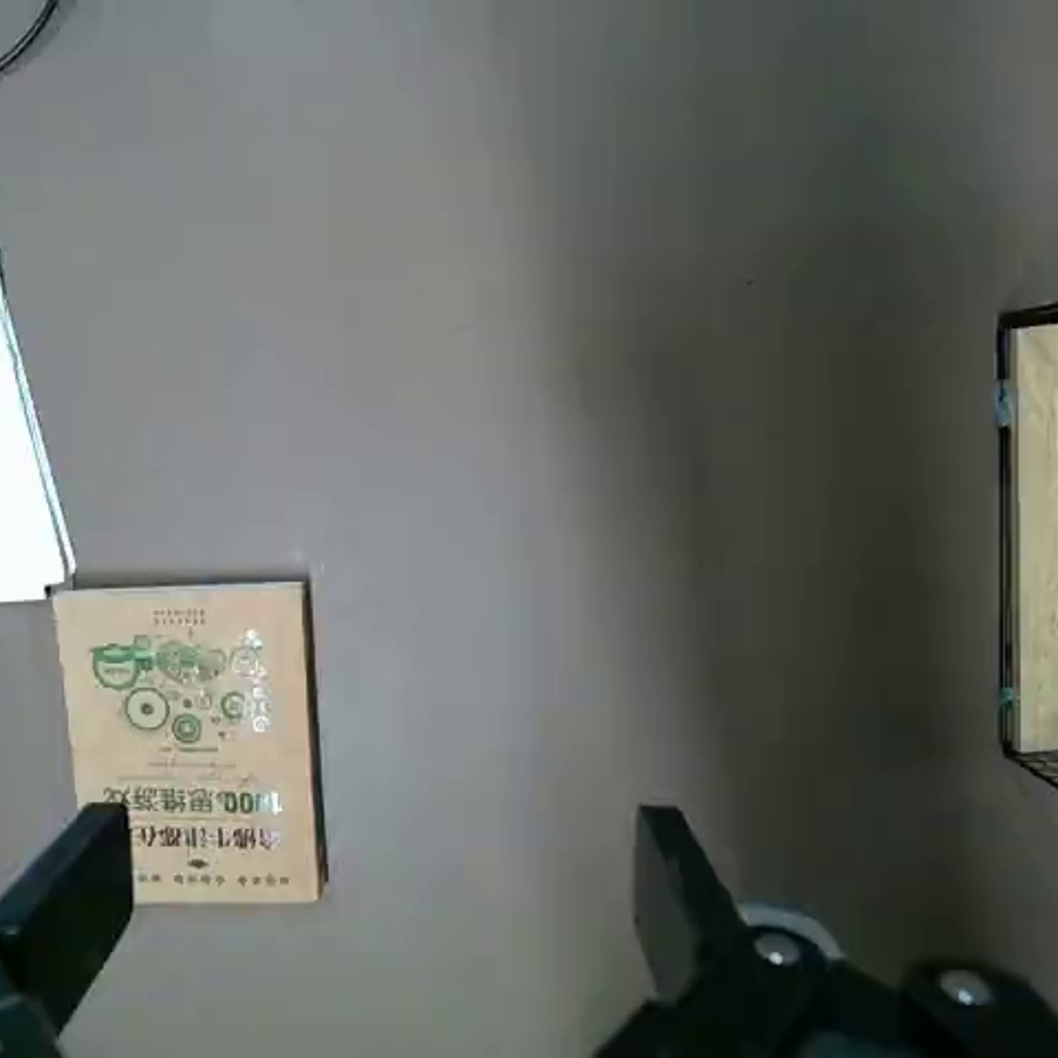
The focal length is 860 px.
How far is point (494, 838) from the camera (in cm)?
61.3
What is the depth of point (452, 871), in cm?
61.8
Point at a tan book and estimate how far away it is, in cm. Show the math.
Position in the image: (188, 684)
Edges: (178, 589), (197, 900)
Size in the image = √((197 - 178)² + (900 - 589)²) = 312 px
Real size ≈ 23.0 cm
Distance from the camera = focal length × real size / size in the image = 860 × 23.0 / 312 = 63.4 cm
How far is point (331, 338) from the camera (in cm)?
56.5
